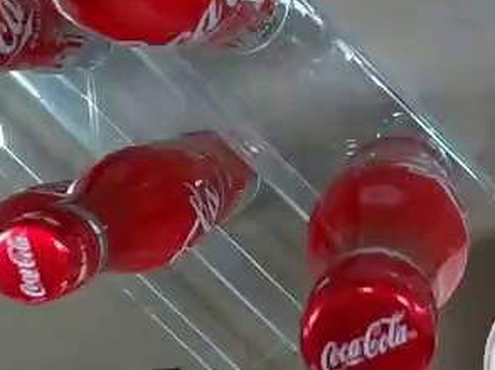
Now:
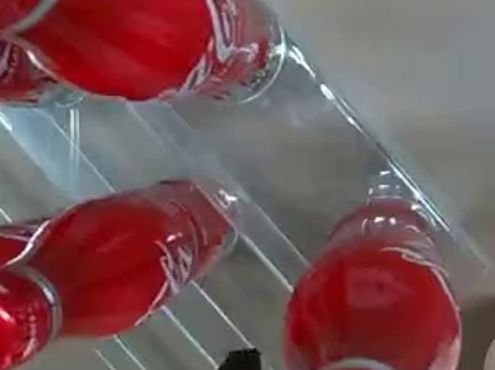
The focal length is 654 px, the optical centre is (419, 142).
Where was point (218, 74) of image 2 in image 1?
[228, 19]
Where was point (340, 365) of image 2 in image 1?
[356, 252]
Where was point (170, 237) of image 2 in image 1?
[198, 181]
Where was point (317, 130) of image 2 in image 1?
[328, 79]
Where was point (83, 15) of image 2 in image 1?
out of view
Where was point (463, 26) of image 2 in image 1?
out of view
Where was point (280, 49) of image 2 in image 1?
out of view
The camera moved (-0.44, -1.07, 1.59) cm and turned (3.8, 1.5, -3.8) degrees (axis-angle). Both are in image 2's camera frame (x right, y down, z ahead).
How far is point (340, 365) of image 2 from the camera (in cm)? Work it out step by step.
Same point in image 1: (356, 252)
Lens distortion: small
Without the rotation = (356, 252) rotated by (-3.8, -1.5, 3.8) degrees = (329, 292)
Shift in y = 292 − 365 = -73 px
Pixels from centre = 292 − 142 = 150 px
Depth = (focal length × move down − pixels from centre × move ahead) ÷ shift = (654 × (-1.07) − 150 × 1.59) ÷ (-73) = (-699.78 − 238.5) ÷ (-73) = -938.28 ÷ (-73) = 12.9 cm
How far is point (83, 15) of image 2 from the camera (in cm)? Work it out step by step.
Same point in image 1: out of view, so can't triangulate
Depth ≈ 14.7 cm
